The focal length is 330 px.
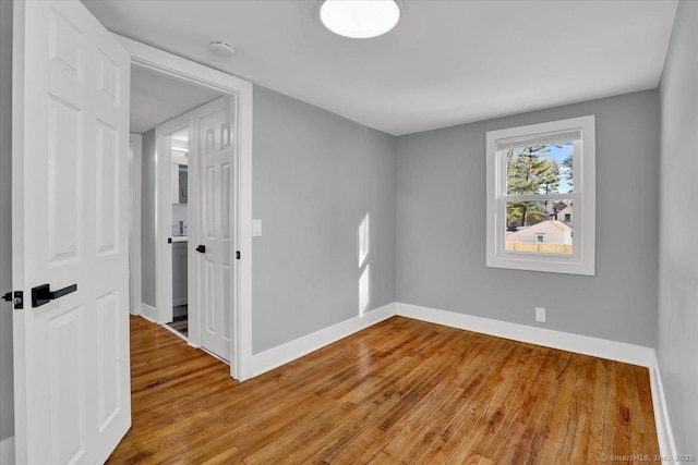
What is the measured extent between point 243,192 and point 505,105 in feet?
8.25

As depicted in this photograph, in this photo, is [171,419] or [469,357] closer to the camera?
[171,419]

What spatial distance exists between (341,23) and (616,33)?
159cm

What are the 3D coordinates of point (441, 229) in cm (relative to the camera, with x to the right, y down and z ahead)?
(110, -4, 398)

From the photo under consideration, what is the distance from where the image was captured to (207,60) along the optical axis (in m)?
2.29

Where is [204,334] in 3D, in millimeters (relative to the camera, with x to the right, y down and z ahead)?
(-1378, 978, 3195)

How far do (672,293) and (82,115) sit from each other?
3.07 meters

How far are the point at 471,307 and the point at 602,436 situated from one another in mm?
1868

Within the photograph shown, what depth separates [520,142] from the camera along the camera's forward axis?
3432 mm

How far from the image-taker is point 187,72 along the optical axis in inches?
88.8

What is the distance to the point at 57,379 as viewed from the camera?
1.35 metres

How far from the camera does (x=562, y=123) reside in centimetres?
312

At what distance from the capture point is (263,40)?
6.64ft

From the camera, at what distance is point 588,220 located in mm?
3021

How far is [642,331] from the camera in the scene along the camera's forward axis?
2.82 m

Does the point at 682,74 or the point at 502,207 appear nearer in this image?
the point at 682,74

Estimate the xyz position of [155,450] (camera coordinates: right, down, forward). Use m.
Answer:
(-1.04, 1.18, 1.81)

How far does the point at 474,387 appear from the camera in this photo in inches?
98.8

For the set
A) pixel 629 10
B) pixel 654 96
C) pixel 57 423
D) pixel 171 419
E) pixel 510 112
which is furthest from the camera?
pixel 510 112

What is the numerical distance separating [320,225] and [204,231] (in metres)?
1.09

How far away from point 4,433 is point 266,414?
1.25 meters

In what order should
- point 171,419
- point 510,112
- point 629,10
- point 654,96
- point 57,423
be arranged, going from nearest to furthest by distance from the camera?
point 57,423 → point 629,10 → point 171,419 → point 654,96 → point 510,112

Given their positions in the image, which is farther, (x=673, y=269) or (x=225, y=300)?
(x=225, y=300)
